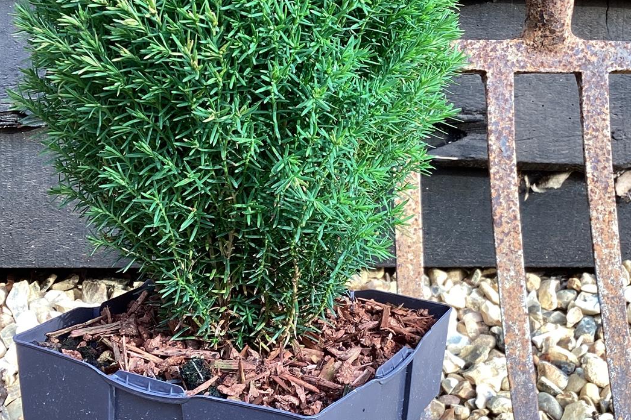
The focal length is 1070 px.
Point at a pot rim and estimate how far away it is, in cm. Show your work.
Location: (183, 396)
Edges: (17, 344), (446, 325)
Size in the image = √((446 − 17)² + (344 − 325)²) = 429 px
True size ≈ 21.0 cm
Depth = focal length × true size ÷ size in the image = 1070 × 21.0 ÷ 429 = 52.4 cm
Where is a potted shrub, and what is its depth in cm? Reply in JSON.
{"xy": [241, 249], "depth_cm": 52.8}
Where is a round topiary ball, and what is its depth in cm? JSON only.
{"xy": [242, 64], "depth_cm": 48.0}
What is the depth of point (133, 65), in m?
0.48
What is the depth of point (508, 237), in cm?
73.3
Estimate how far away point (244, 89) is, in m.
0.48
